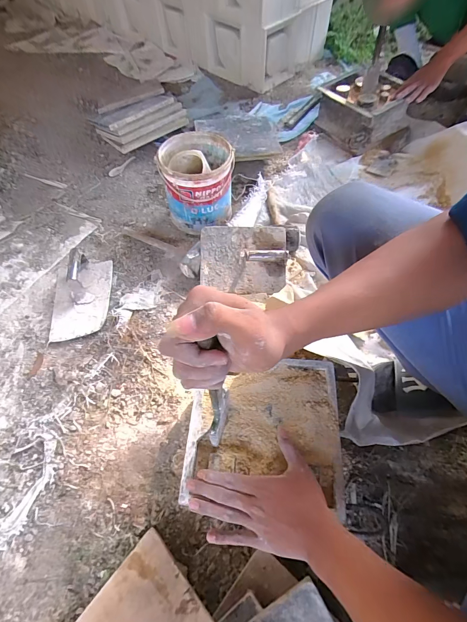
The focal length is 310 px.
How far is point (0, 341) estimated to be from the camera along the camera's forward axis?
725mm

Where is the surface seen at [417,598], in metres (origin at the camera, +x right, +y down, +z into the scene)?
(0.154, 0.241, 0.262)

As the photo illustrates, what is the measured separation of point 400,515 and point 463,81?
1520mm

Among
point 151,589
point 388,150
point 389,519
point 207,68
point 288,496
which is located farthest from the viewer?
point 207,68

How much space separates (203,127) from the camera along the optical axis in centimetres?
101.8

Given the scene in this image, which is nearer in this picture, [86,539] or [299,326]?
[299,326]

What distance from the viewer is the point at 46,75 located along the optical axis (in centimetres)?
132.5

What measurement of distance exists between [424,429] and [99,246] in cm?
87.4

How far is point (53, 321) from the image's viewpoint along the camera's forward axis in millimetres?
737

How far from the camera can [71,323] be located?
0.730 metres

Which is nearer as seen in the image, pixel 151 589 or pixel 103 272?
pixel 151 589

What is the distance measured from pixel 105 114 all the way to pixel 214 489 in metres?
1.177

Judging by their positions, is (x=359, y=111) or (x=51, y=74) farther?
(x=51, y=74)

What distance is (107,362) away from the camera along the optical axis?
26.55 inches

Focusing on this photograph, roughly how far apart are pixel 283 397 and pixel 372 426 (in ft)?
0.654

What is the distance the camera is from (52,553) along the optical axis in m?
0.515

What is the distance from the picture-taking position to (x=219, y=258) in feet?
2.488

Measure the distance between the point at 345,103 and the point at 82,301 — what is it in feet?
3.334

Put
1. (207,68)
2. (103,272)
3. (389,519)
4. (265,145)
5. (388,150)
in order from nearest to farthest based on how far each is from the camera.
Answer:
1. (389,519)
2. (103,272)
3. (265,145)
4. (388,150)
5. (207,68)

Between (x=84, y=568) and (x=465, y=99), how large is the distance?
5.751 ft

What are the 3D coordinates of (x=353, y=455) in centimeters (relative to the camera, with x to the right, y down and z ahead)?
(22.3, 26.9, 57.7)

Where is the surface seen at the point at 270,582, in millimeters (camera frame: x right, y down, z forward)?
(56, 406, 466)

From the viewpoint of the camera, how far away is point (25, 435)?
1.980ft
